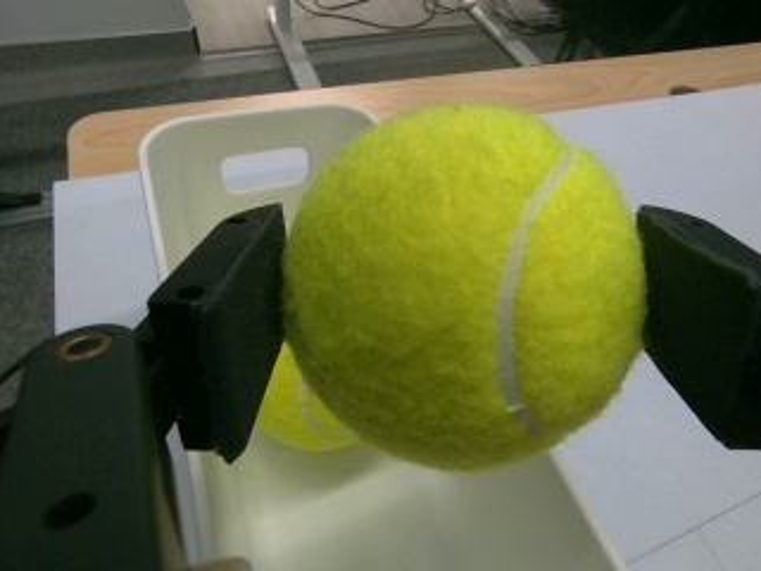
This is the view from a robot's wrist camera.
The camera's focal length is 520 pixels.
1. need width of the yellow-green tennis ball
67 mm
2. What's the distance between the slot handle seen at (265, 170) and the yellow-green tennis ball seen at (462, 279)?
291 mm
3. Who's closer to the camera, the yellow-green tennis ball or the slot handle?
the yellow-green tennis ball
